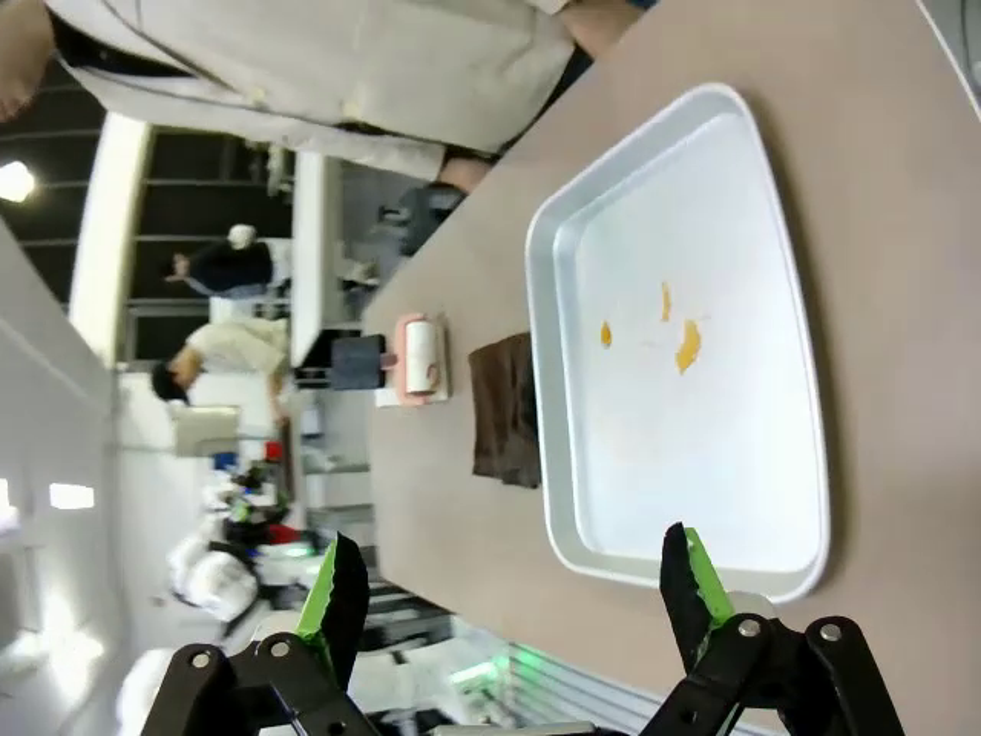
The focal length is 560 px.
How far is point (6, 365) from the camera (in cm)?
235.0
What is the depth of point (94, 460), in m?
4.11
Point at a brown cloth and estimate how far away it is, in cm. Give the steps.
Pixel: (501, 374)
Edges: (501, 340), (507, 483)
Apparent size = √((507 - 501)² + (483 - 340)²) = 143 px
Real size ≈ 16.7 cm
Distance from the camera = focal length × real size / apparent size = 560 × 16.7 / 143 = 65.4 cm
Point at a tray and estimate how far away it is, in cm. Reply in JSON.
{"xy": [679, 407], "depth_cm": 41.7}
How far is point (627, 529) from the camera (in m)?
0.47
